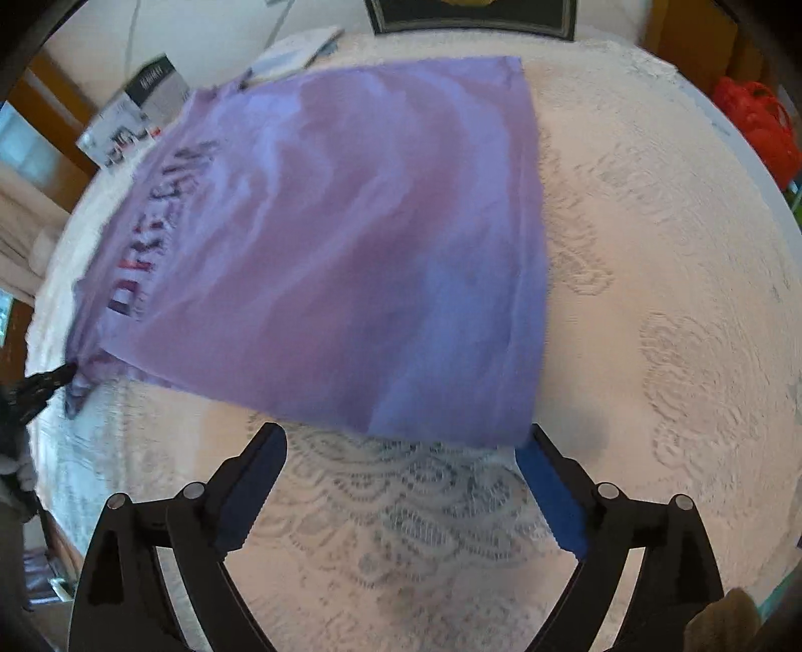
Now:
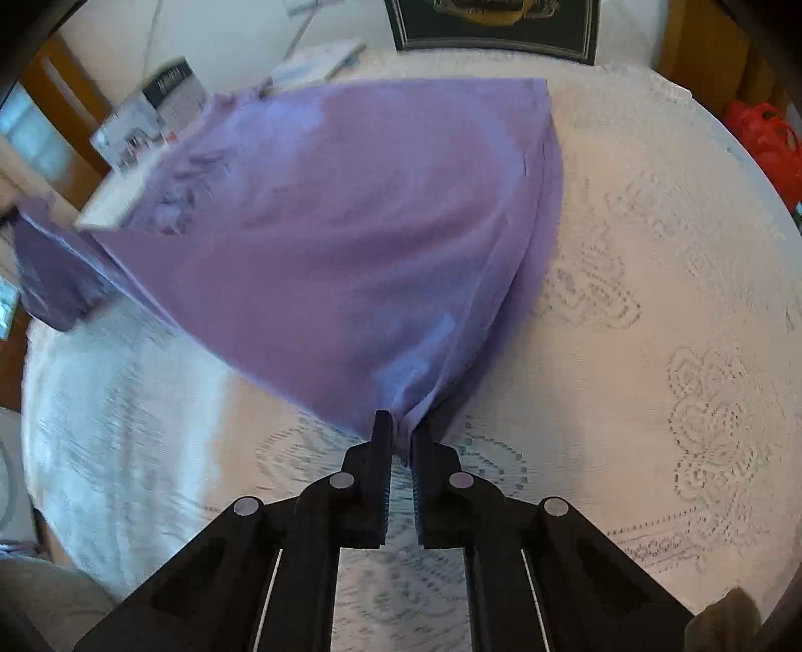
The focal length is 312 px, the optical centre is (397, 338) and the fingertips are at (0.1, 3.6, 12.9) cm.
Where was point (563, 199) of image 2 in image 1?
[537, 175]
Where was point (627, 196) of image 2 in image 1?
[600, 168]
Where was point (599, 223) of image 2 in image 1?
[569, 195]
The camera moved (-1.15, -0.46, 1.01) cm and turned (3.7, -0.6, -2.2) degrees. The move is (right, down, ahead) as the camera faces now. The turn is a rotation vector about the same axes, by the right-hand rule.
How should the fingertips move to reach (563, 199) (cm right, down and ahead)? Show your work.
In image 1: (537, 175)
Lens distortion: too large to triangulate
Estimated depth ≈ 16.5 cm
Right of the camera ≈ 10.7 cm
Down from the camera ≈ -8.9 cm
From the fingertips = (right, down, depth) − fingertips = (10.7, -8.9, 16.5) − (0.1, 3.6, 12.9) = (10.6, -12.5, 3.6) cm
Would the fingertips close on that exact spot? no
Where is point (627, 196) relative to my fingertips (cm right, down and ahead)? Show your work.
In image 1: (600, 168)
Lens distortion: too large to triangulate
Estimated depth ≈ 15.7 cm
Right of the camera ≈ 16.2 cm
Down from the camera ≈ -10.0 cm
From the fingertips = (right, down, depth) − fingertips = (16.2, -10.0, 15.7) − (0.1, 3.6, 12.9) = (16.1, -13.6, 2.8) cm
Would the fingertips close on that exact spot? no
